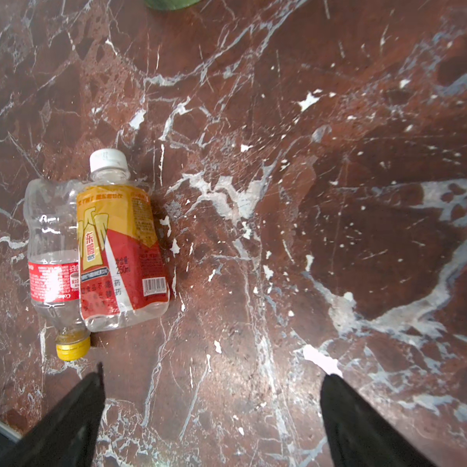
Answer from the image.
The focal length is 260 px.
If you swept your eyes up from the bottom edge of the picture, which of the yellow cap at (x=74, y=351) or the white cap at (x=105, y=158) would you come to first? Return JSON. Answer: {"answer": "the yellow cap"}
If the image were rotated by four quarter turns, would the yellow cap at (x=74, y=351) sit on the right or left? Return JSON. Answer: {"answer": "left"}
Printing this photo line by line beginning at the top, would the white cap at (x=105, y=158) start printing later than the yellow cap at (x=74, y=351)? Return JSON. Answer: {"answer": "no"}
Which vertical edge of the picture, right or left, is furthest from the yellow cap at (x=74, y=351)? Return JSON. Answer: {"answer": "right"}
If the white cap at (x=105, y=158) were slid sideways to the nearer side edge of the photo, which edge would it reach, left or right? Return JSON. Answer: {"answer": "left"}
